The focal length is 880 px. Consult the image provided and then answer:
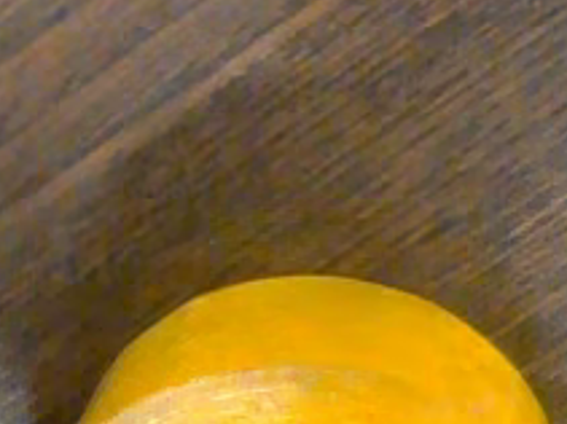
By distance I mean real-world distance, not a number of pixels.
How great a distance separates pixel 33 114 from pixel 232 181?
2.1cm

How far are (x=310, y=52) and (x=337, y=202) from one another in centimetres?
1.6

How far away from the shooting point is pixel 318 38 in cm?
8.6

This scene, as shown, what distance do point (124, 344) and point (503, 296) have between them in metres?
0.04

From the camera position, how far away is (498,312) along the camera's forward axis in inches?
3.66

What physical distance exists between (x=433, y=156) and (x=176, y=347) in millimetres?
31

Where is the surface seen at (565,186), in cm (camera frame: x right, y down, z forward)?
(2.9, -0.3, 8.8)

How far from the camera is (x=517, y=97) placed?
0.09 m

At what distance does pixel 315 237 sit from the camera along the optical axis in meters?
0.09

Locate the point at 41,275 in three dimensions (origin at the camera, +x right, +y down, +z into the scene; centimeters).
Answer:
(-2.6, 0.7, 9.8)

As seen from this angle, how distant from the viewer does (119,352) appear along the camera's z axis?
0.317ft

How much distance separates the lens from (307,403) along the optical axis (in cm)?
7.5

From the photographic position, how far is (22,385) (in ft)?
0.34

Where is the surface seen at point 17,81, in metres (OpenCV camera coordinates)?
(-0.026, -0.013, 0.091)

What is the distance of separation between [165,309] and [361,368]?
0.03 metres

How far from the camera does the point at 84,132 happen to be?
9.2 centimetres

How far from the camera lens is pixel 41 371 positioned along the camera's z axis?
0.10 m
